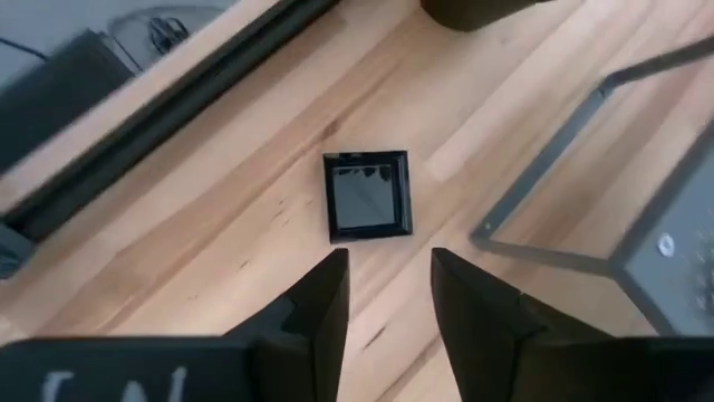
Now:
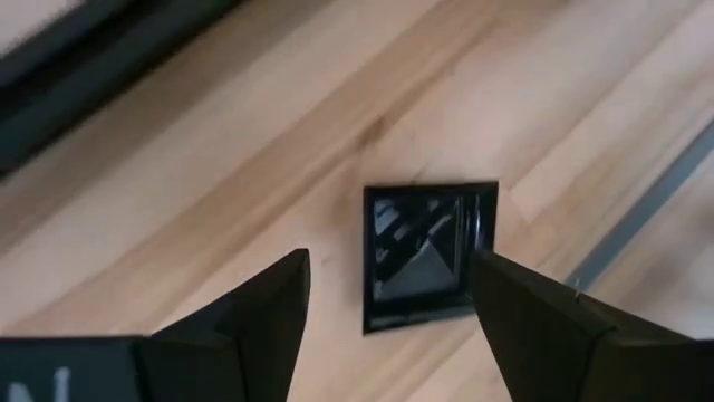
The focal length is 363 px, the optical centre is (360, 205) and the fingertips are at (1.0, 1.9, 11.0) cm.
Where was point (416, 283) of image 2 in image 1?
[365, 218]
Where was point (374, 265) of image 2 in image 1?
[336, 204]
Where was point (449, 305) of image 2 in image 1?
[389, 232]
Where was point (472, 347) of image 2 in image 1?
[414, 266]
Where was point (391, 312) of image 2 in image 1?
[349, 234]
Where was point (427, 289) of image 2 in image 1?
[373, 222]
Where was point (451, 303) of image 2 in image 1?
[390, 231]
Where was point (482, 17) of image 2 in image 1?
[394, 59]
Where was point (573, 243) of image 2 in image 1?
[478, 199]
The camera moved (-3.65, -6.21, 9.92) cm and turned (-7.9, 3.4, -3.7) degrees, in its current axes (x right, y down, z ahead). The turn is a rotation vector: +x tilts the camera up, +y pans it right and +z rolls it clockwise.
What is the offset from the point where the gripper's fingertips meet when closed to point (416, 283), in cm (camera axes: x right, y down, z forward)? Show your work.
In image 1: (365, 218)
Lens distortion: small
Without the rotation = (365, 218) rotated by (7.9, -3.4, 3.7) degrees = (344, 167)
Parallax in y = 167 - 283 = -116 px
Pixels from centre = 167 - 205 = -38 px
Depth = (focal length * move down - pixels from centre * move ahead) / parallax = (363 * (-6.21) - (-38) * 9.92) / (-116) = (-2254.23 - (-376.96)) / (-116) = -1877.27 / (-116) = 16.2 cm
Right of the camera = (x - centre x) * depth / focal length = (416 - 360) * 16.2 / 363 = 2.5 cm
Down from the camera = (y - centre y) * depth / focal length = (283 - 205) * 16.2 / 363 = 3.5 cm
Offset = (right, down, depth) - fingertips = (2.5, 3.5, 16.2) - (1.0, 1.9, 11.0) = (1.5, 1.6, 5.2) cm
Between the fingers? no
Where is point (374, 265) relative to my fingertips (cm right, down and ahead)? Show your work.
In image 1: (336, 204)
Lens distortion: small
Without the rotation = (336, 204) rotated by (7.9, -3.4, 3.7) degrees = (316, 151)
Parallax in y = 151 - 265 = -114 px
Pixels from centre = 151 - 205 = -54 px
Depth = (focal length * move down - pixels from centre * move ahead) / parallax = (363 * (-6.21) - (-54) * 9.92) / (-114) = (-2254.23 - (-535.68)) / (-114) = -1718.55 / (-114) = 15.1 cm
Right of the camera = (x - centre x) * depth / focal length = (374 - 360) * 15.1 / 363 = 0.6 cm
Down from the camera = (y - centre y) * depth / focal length = (265 - 205) * 15.1 / 363 = 2.5 cm
Offset = (right, down, depth) - fingertips = (0.6, 2.5, 15.1) - (1.0, 1.9, 11.0) = (-0.4, 0.6, 4.1) cm
Between the fingers? no
